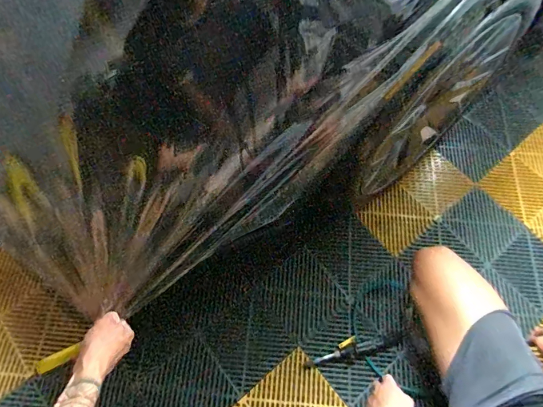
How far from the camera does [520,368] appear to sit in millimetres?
715

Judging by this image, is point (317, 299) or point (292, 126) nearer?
point (292, 126)

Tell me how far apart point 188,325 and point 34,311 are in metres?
0.446

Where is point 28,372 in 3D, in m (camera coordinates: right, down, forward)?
(-0.651, 0.455, 1.019)

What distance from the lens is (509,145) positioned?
1.353 metres

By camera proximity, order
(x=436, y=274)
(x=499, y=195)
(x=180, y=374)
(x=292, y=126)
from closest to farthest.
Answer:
(x=292, y=126)
(x=436, y=274)
(x=180, y=374)
(x=499, y=195)

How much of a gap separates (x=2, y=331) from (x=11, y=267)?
180 millimetres

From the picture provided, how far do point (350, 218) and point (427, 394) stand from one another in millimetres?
517

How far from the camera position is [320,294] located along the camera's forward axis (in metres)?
1.114

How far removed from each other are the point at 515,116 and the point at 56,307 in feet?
5.439

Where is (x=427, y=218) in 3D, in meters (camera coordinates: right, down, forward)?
(0.503, 0.049, 1.222)

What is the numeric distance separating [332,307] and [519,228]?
0.664 m

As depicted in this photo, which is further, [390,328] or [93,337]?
[390,328]

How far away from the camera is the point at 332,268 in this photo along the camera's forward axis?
45.13 inches

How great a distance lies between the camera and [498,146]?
1.347 meters

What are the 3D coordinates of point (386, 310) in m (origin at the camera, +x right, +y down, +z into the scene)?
(0.330, 0.307, 1.088)

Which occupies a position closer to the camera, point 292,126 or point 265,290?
point 292,126

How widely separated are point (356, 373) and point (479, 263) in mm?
525

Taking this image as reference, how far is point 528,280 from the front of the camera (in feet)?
3.790

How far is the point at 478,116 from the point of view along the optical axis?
1.383 meters

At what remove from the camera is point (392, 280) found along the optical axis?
112.8 cm

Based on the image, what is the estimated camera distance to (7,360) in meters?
1.033

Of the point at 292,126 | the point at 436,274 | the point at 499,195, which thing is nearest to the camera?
the point at 292,126
